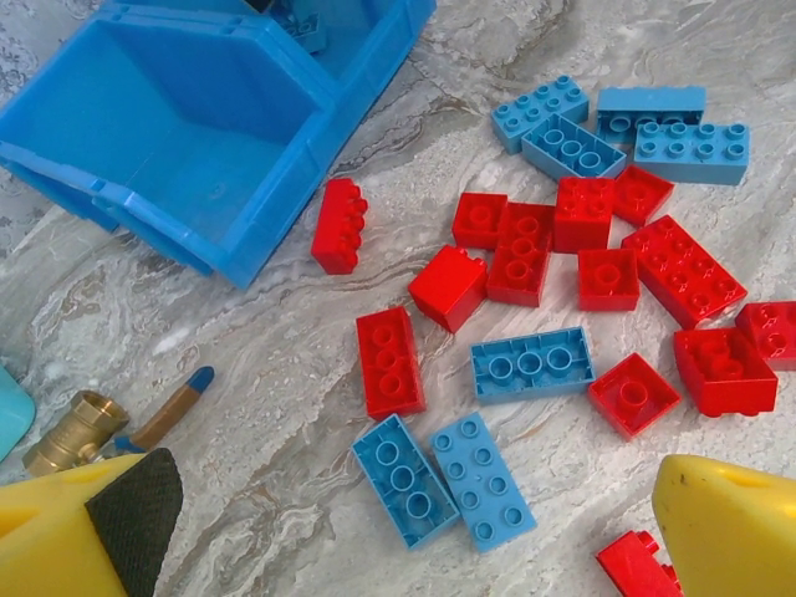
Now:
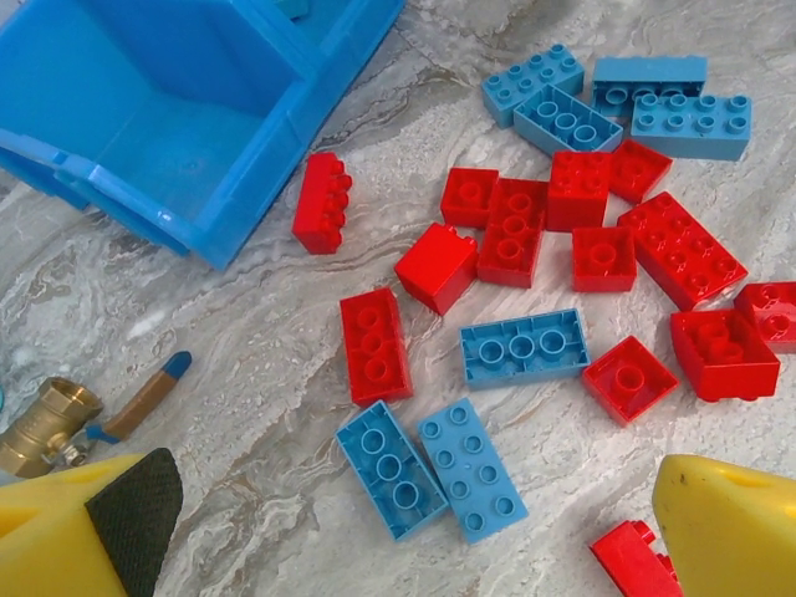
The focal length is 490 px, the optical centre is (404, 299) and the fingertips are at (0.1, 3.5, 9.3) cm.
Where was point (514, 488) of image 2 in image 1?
[523, 499]
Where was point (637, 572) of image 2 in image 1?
[641, 581]
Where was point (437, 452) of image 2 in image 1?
[448, 463]
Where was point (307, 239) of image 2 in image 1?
[325, 260]
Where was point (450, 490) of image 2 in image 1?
[461, 500]
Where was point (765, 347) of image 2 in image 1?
[764, 364]
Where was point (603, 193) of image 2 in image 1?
[607, 217]
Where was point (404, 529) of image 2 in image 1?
[417, 538]
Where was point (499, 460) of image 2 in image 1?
[508, 472]
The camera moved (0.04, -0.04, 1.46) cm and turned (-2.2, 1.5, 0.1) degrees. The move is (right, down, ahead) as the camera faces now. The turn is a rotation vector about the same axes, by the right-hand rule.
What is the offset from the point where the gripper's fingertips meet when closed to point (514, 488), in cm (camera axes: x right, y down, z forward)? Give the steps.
Same point in image 1: (523, 499)
Lens distortion: small
Corrected for the turn = (523, 499) rotated by (2.2, -1.5, -0.1) degrees = (508, 476)
Disparity in y = 476 − 488 = -12 px
Pixels from centre = 476 − 299 = 177 px
Depth = (focal length × move down − pixels from centre × move ahead) ÷ disparity = (490 × (-0.04) − 177 × 1.46) ÷ (-12) = (-19.6 − 258.42) ÷ (-12) = -278.02 ÷ (-12) = 23.2 cm
Right of the camera = (x − centre x) × depth ÷ focal length = (514 − 404) × 23.2 ÷ 490 = 5.2 cm
Down from the camera = (y − centre y) × depth ÷ focal length = (488 − 299) × 23.2 ÷ 490 = 8.9 cm
Offset = (right, down, depth) − fingertips = (5.2, 8.9, 23.2) − (0.1, 3.5, 9.3) = (5.1, 5.4, 13.9) cm
Between the fingers? no
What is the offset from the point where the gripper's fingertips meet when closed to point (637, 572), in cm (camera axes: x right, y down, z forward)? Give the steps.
Same point in image 1: (641, 581)
Lens distortion: small
Corrected for the turn = (641, 581) rotated by (2.2, -1.5, -0.1) degrees = (621, 553)
Disparity in y = 553 − 572 = -19 px
Pixels from centre = 553 − 299 = 254 px
Depth = (focal length × move down − pixels from centre × move ahead) ÷ disparity = (490 × (-0.04) − 254 × 1.46) ÷ (-19) = (-19.6 − 370.84) ÷ (-19) = -390.44 ÷ (-19) = 20.5 cm
Right of the camera ≈ 9.9 cm
Down from the camera ≈ 11.6 cm
Offset = (right, down, depth) − fingertips = (9.9, 11.6, 20.5) − (0.1, 3.5, 9.3) = (9.8, 8.1, 11.2) cm
Between the fingers? no
